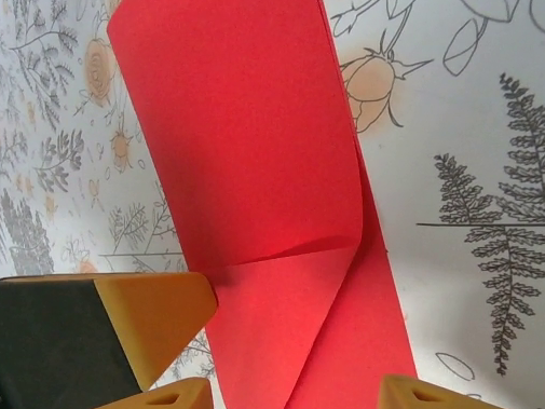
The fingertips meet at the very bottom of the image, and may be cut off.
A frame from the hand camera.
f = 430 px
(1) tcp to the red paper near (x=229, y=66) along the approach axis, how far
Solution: 3in
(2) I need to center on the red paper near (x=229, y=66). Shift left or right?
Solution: left
